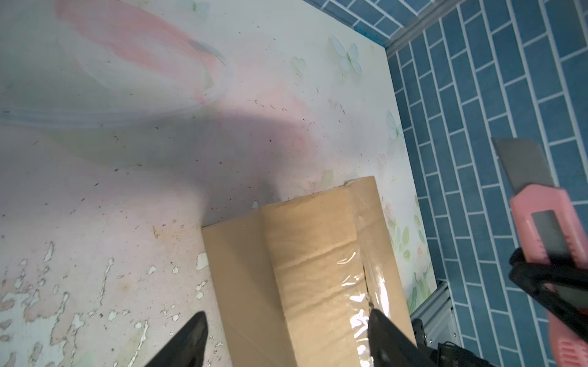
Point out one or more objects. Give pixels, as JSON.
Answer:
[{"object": "pink knife", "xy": [547, 222]}]

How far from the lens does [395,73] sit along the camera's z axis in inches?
27.84

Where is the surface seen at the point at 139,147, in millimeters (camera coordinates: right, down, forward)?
(-170, -58, 239)

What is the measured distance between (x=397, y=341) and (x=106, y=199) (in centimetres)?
27.2

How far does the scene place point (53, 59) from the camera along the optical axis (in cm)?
21.0

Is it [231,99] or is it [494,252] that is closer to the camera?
[231,99]

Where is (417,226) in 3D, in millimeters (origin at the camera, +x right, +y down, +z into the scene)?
(382, 71, 598)

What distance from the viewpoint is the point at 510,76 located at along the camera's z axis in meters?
0.50

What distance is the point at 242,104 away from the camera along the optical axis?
325 mm

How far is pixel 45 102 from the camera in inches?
7.91

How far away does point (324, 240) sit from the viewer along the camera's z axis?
14.2 centimetres

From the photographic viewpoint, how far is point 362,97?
1.750 feet

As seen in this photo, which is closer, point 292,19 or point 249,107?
point 249,107

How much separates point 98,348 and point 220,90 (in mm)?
316

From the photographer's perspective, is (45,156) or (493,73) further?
(493,73)

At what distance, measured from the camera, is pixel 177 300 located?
0.776 ft

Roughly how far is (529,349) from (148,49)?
97.6 cm

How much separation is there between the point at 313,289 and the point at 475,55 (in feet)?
2.46
